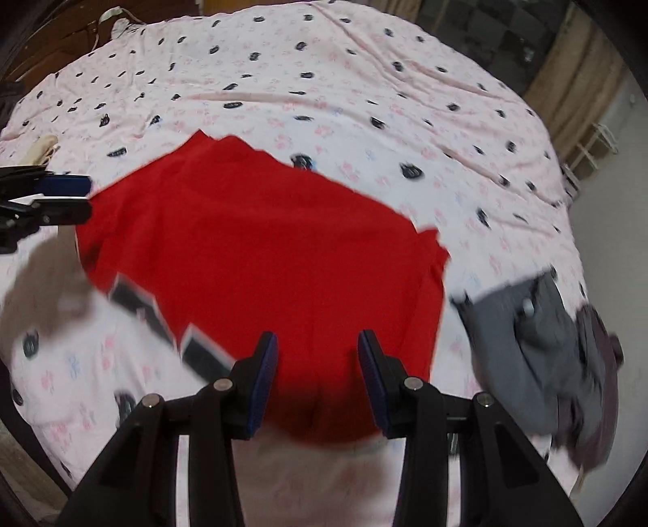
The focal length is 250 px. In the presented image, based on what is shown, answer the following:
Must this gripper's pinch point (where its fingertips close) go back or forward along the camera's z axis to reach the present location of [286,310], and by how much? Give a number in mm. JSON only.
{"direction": "forward", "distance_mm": 37}

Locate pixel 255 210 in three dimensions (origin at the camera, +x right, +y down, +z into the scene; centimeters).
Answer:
(-5.6, -5.3, 20.6)

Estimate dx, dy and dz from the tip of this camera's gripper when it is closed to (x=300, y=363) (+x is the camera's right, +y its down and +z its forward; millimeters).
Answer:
(-13, 21, 18)

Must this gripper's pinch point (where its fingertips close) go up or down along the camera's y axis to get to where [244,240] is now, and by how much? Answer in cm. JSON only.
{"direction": "up", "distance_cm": 6.1}

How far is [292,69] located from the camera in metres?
0.457

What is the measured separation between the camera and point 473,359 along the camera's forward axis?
0.192 m

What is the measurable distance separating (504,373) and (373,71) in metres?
0.699

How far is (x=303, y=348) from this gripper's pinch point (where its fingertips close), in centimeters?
3.0

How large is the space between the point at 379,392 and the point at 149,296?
0.529 feet

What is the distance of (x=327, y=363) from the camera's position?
15.0 centimetres

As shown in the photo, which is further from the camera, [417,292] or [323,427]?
[417,292]

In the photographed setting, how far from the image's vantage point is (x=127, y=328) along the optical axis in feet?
0.514

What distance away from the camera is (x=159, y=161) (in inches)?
8.78

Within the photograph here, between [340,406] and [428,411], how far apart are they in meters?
0.087

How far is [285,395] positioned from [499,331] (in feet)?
0.705

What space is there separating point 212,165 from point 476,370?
336 mm

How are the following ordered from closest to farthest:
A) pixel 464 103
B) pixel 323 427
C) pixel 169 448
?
1. pixel 169 448
2. pixel 323 427
3. pixel 464 103

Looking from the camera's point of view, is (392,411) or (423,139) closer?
(392,411)

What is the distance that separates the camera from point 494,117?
1.471 feet

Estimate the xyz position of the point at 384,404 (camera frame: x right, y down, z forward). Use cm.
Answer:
(2.1, 4.3, 7.0)

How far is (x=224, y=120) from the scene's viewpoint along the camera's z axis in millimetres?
281

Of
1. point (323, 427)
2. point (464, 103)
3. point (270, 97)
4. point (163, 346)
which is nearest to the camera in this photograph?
point (323, 427)

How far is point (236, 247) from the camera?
0.185 m

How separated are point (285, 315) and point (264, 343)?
62 millimetres

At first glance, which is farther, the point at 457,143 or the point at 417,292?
the point at 457,143

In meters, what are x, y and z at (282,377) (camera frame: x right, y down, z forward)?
(-0.022, 0.064, 0.140)

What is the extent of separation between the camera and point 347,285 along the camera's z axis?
186 mm
